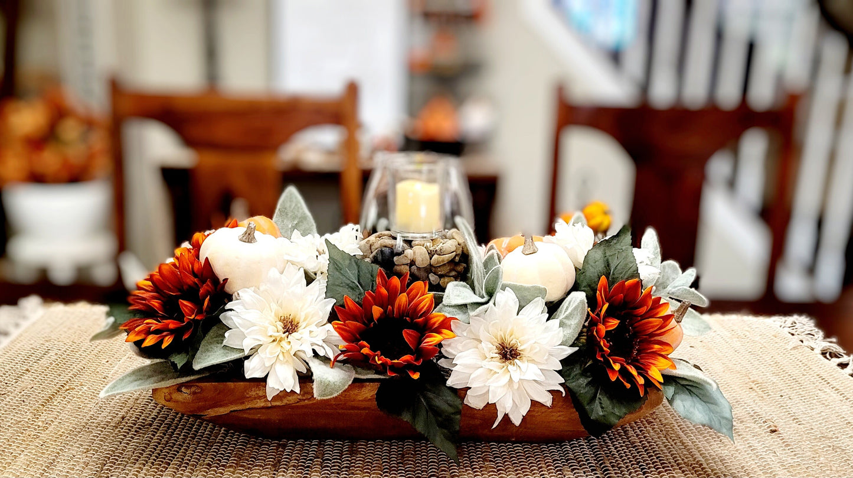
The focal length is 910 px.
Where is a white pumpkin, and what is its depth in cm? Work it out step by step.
Position in the image: (242, 256)
Edges: (199, 251), (284, 259)
Apparent span = √((284 - 199)² + (259 - 251)²) = 85 px
True span ≈ 7.4 cm
Depth = focal length × true span / apparent span = 910 × 7.4 / 85 = 79.2 cm
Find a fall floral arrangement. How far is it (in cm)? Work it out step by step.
Position in the image: (421, 328)
Edges: (114, 311), (707, 328)
Apparent span = √((707 - 114)² + (328 - 311)²) = 593 px
True span ≈ 49.1 cm
Depth = focal length × true span / apparent span = 910 × 49.1 / 593 = 75.3 cm
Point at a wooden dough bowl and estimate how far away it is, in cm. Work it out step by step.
Position in the image: (360, 412)
Edges: (156, 399), (659, 404)
Apparent span = √((659 - 156)² + (404 - 399)²) = 503 px
True span ≈ 43.2 cm
Depth = focal length × true span / apparent span = 910 × 43.2 / 503 = 78.2 cm
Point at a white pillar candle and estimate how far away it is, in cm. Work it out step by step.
Position in the image: (417, 207)
Edges: (414, 179), (421, 233)
Apparent span = √((421 - 414)² + (233 - 179)²) = 54 px
True span ≈ 6.3 cm
Depth = focal length × true span / apparent span = 910 × 6.3 / 54 = 106.2 cm
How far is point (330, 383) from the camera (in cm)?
72.5
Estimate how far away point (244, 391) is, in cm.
76.0
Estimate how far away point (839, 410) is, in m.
0.870
